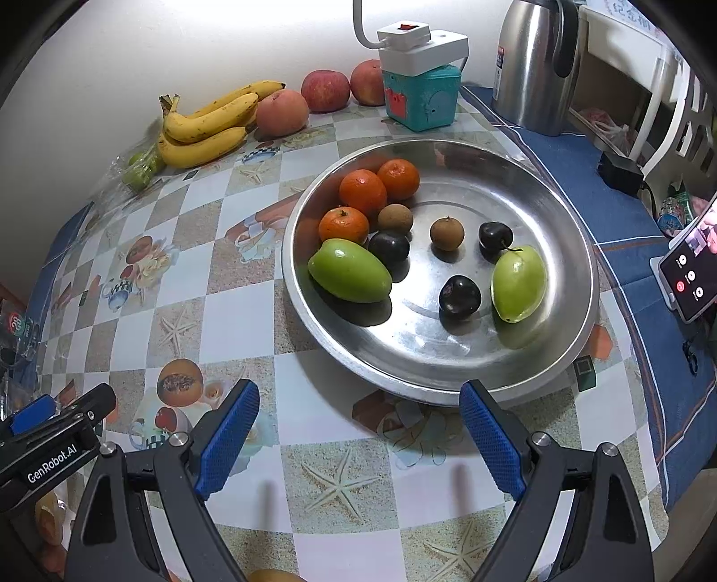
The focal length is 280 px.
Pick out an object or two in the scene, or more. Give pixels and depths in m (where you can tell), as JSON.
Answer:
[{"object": "steel dish", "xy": [564, 211], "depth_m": 0.171}, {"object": "white power strip", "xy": [425, 55]}, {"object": "phone", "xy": [689, 277]}, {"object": "steel kettle", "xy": [533, 67]}]

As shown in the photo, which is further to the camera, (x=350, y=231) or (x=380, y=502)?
(x=350, y=231)

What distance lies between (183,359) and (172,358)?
1.3 centimetres

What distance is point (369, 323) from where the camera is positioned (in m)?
0.184

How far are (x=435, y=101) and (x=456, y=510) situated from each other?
385 mm

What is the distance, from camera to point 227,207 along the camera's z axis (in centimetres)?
25.8

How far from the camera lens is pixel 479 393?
0.095m

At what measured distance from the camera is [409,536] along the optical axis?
120 mm

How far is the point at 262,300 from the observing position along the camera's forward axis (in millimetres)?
204

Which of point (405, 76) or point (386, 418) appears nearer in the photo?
point (386, 418)

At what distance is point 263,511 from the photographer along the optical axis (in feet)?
0.442

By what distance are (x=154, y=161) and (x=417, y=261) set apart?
0.459 meters

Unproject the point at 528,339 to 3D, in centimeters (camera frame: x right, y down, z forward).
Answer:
(11.8, 2.2, 16.2)

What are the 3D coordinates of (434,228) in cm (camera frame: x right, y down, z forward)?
(5.7, -6.0, 19.4)

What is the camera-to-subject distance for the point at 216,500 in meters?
0.138

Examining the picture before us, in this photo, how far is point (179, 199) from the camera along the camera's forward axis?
0.933 ft

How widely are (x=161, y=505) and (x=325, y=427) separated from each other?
0.163 metres

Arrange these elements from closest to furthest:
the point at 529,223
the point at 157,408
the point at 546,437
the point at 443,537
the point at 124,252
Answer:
the point at 546,437 → the point at 443,537 → the point at 157,408 → the point at 529,223 → the point at 124,252
